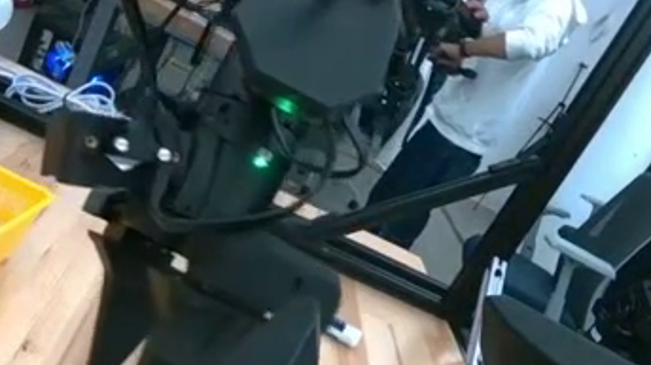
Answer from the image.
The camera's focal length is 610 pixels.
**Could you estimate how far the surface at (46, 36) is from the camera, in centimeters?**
About 242.5 centimeters

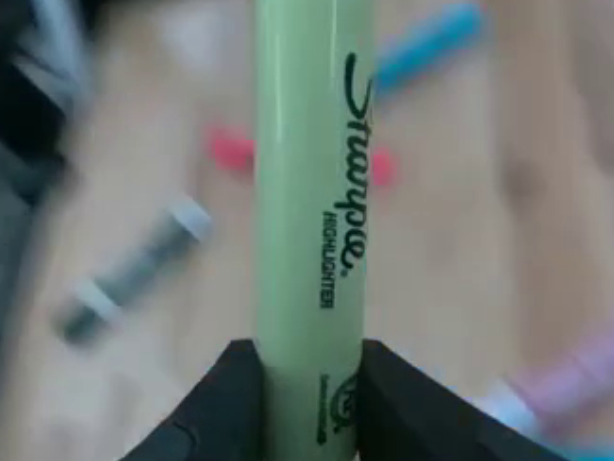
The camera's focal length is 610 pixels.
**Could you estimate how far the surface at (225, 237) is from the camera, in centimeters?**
About 37.5 centimeters

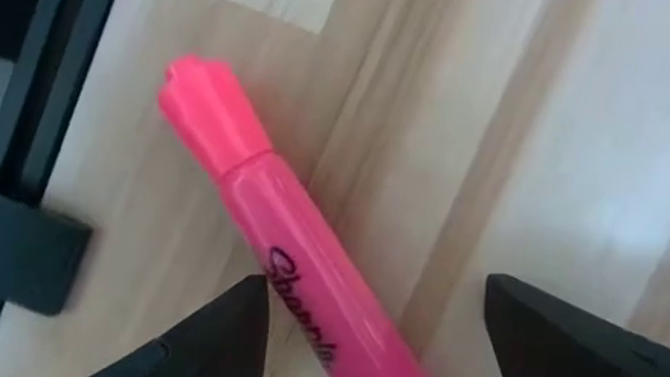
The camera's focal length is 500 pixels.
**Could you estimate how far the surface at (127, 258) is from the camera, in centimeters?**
About 11.2 centimeters

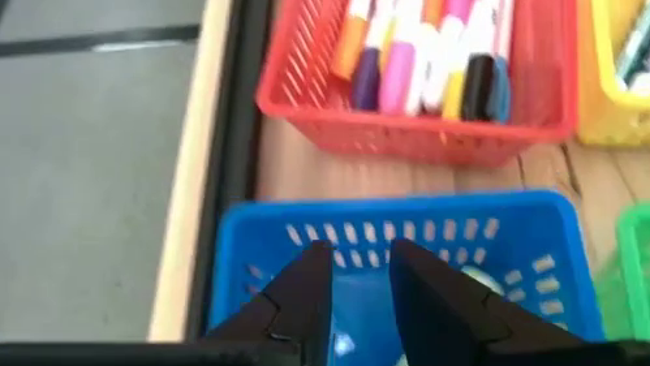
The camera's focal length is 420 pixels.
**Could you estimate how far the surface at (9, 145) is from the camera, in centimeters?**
About 127.3 centimeters

